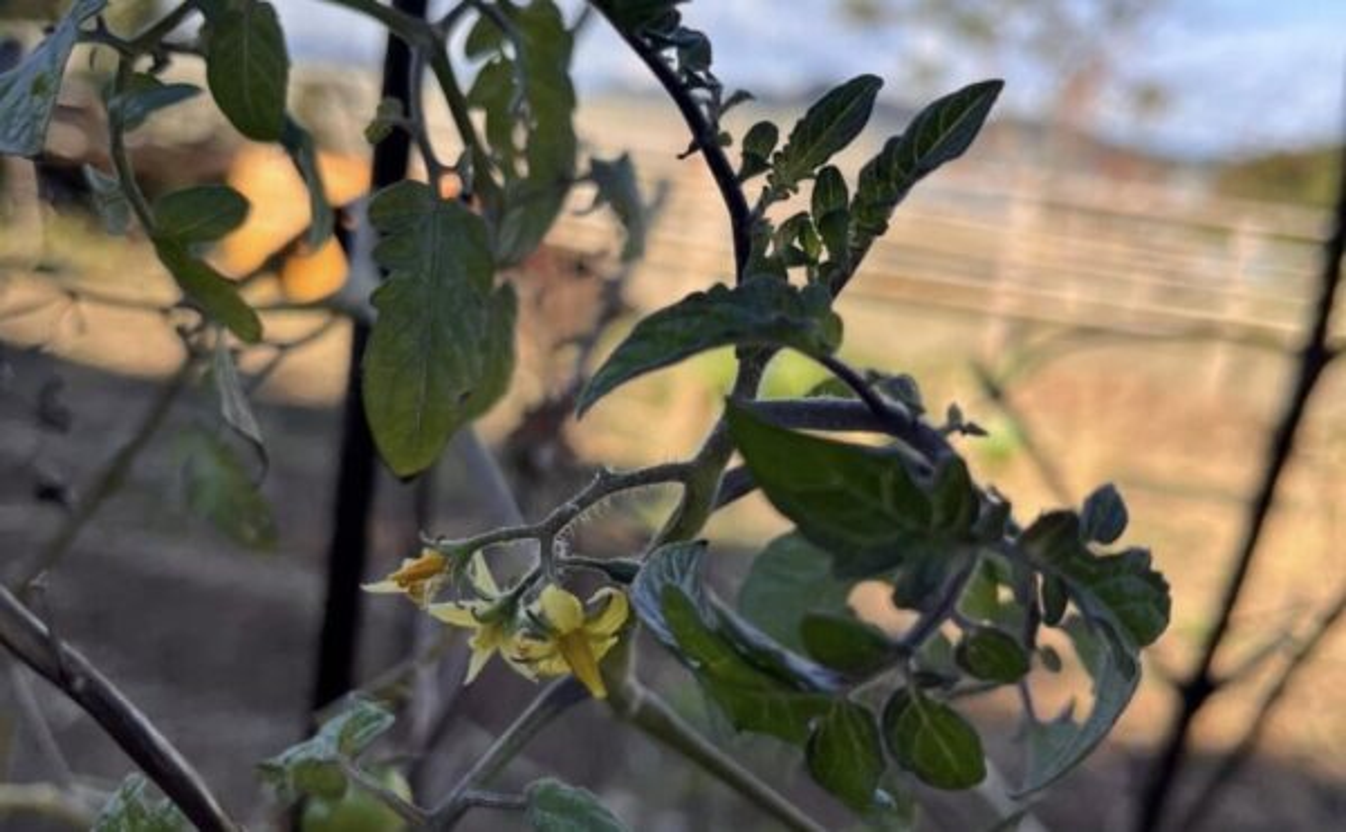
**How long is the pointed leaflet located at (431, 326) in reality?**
~0.060 m.

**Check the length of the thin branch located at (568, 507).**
~0.049 m.

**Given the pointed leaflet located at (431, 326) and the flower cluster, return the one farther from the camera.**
The pointed leaflet.

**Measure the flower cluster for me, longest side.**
~0.046 m.

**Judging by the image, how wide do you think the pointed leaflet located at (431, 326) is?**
~0.030 m.

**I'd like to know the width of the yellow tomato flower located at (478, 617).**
~0.021 m.

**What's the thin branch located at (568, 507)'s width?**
~0.003 m.

